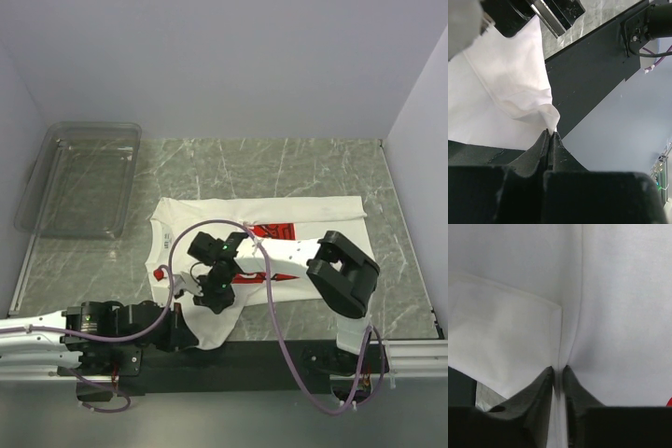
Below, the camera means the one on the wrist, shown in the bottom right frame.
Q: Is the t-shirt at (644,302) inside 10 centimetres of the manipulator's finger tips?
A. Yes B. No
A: A. Yes
